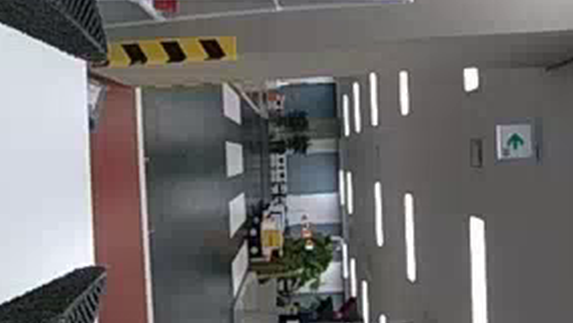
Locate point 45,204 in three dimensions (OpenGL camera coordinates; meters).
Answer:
(-0.250, -0.045, -0.444)

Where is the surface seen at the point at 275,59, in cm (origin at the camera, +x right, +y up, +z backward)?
(-5.9, 51.9, -223.1)

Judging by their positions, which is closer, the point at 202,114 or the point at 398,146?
the point at 202,114

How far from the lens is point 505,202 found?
347.3 cm

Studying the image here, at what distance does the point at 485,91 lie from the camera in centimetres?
374.6

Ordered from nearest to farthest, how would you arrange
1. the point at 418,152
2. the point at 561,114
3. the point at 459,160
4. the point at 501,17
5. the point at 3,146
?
the point at 3,146 < the point at 501,17 < the point at 561,114 < the point at 459,160 < the point at 418,152

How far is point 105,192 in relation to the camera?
242.4cm

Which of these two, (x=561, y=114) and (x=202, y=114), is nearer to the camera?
(x=561, y=114)

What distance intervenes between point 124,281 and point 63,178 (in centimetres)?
237.6

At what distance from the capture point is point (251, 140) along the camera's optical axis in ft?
34.12

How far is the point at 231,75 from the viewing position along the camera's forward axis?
2583 mm

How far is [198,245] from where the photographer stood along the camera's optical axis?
468.4 centimetres

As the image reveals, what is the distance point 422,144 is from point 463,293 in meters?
1.99

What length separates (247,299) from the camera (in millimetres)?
7559

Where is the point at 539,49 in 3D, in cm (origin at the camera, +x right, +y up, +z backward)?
(133.6, 59.2, -232.6)

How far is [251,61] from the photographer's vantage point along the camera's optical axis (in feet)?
7.39

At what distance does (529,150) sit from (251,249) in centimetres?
700.3

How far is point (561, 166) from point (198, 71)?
2.29 m

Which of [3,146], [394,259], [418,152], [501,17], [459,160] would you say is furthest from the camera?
[394,259]

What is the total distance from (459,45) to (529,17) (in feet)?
1.04

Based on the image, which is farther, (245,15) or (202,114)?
(202,114)

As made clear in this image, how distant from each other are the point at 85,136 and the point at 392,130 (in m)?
7.06

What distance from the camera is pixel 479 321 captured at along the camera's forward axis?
4.04 metres
